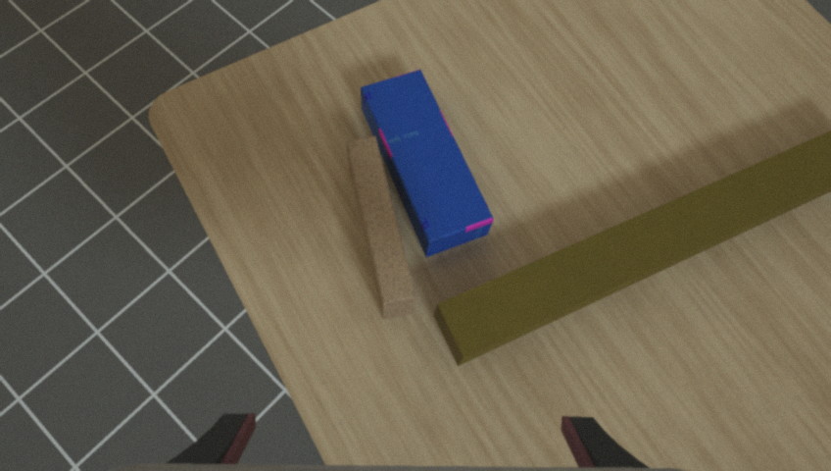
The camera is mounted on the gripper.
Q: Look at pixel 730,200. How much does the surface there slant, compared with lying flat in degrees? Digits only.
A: 0
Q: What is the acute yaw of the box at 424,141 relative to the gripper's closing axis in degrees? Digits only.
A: 67
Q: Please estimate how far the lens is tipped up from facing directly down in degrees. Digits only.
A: 22
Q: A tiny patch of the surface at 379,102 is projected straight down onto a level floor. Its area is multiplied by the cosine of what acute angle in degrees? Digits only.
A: 0
